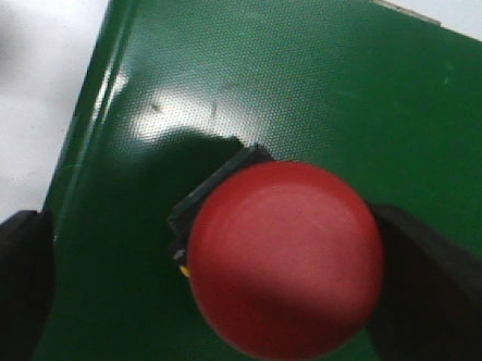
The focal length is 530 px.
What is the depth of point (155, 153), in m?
0.173
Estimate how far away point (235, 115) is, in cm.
17.7
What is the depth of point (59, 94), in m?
0.235
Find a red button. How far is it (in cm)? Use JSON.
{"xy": [285, 251], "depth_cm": 9.8}
